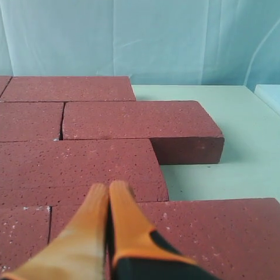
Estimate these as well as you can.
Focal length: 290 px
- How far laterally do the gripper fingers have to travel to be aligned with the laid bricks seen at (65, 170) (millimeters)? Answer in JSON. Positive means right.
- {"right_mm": -51}
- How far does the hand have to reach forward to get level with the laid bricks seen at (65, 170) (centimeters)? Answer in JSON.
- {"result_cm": 19.9}
